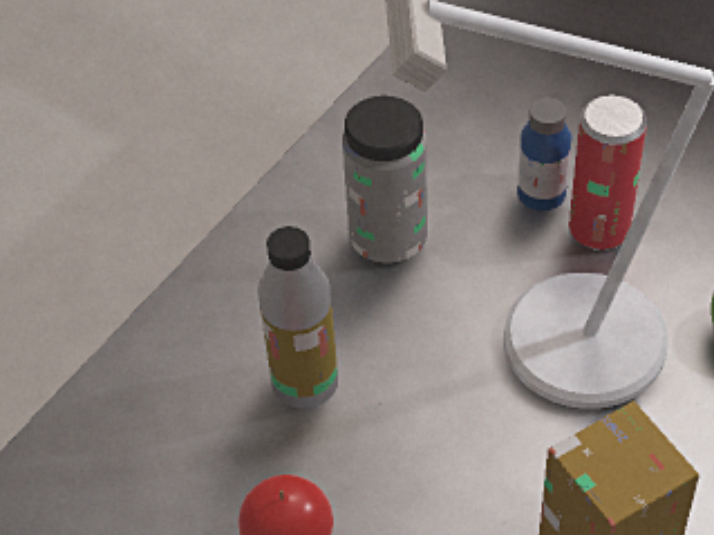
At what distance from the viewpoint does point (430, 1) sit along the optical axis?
3.062 feet

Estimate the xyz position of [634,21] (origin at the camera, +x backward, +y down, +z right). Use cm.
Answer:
(-145.4, -23.6, 26.7)

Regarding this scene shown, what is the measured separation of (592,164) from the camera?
119.6cm

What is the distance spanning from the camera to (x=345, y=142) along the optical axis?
119.7cm

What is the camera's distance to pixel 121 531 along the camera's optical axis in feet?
3.662

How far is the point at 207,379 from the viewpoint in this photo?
3.944ft

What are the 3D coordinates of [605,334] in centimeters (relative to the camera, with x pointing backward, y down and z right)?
(-119.1, 5.3, 19.7)

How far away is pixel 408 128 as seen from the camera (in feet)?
3.869

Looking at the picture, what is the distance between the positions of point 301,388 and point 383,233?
0.514 ft

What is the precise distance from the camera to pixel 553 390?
116.1cm

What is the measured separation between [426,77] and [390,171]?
0.266 metres

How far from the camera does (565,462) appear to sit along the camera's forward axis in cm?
91.1

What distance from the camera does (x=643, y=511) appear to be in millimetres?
891

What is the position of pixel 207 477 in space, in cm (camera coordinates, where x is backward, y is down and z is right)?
(-114.3, 15.9, -11.3)

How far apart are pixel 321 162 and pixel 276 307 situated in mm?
287
